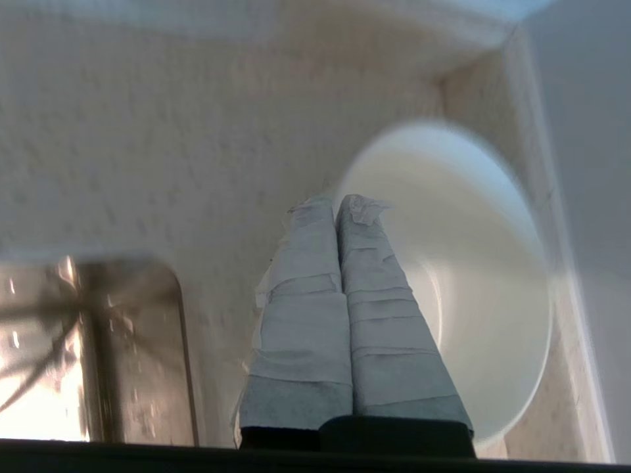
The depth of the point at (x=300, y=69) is 22 centimetres.
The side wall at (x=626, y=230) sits 21 centimetres from the camera.
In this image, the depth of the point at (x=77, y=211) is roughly 15 centimetres.
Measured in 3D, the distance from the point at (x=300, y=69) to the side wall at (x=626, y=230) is 18 centimetres.
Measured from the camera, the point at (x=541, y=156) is 23 centimetres away.
